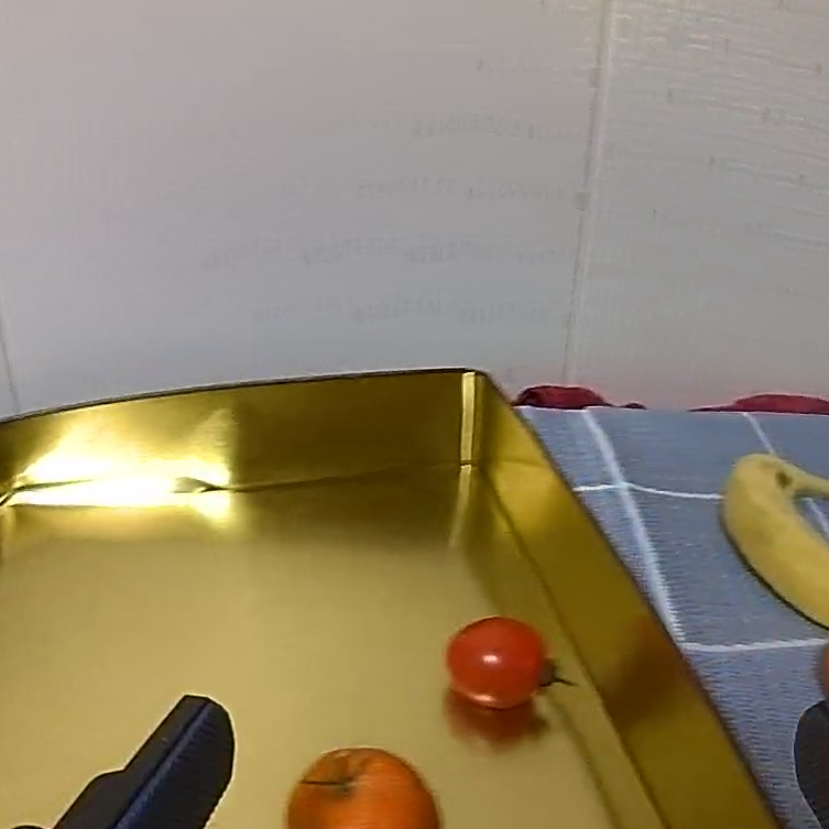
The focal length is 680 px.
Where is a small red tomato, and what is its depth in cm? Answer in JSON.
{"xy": [495, 660], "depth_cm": 19.8}
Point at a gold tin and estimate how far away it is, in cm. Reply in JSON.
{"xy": [282, 551], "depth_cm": 26.6}
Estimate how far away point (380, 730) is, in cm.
20.0
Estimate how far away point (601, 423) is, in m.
0.38
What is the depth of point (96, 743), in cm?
17.8
